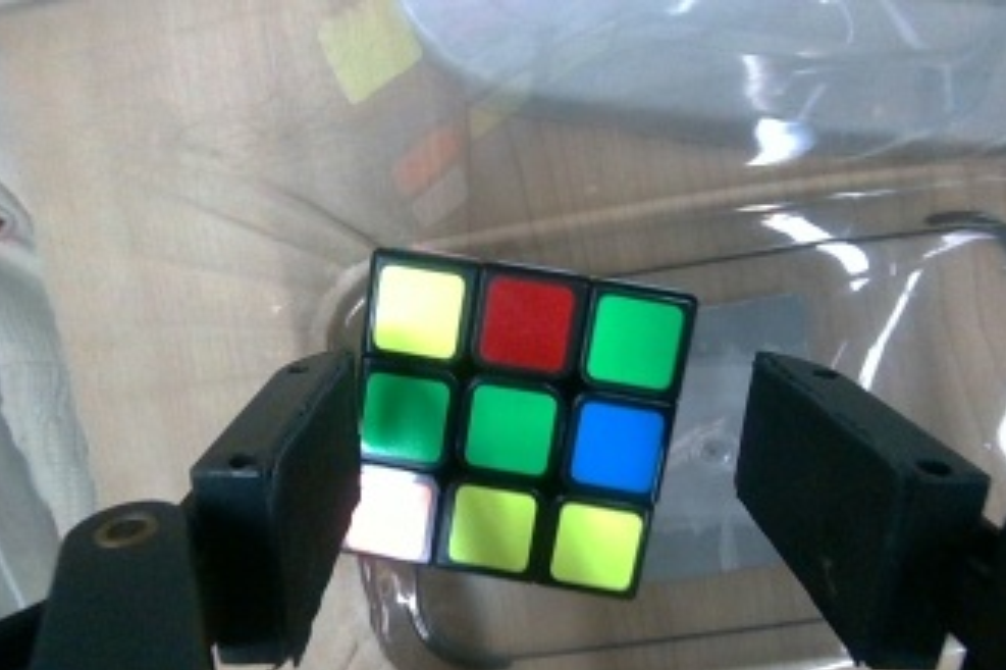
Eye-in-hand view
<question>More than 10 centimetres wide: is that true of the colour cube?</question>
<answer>no</answer>
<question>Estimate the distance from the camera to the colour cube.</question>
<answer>approx. 9.1 centimetres</answer>
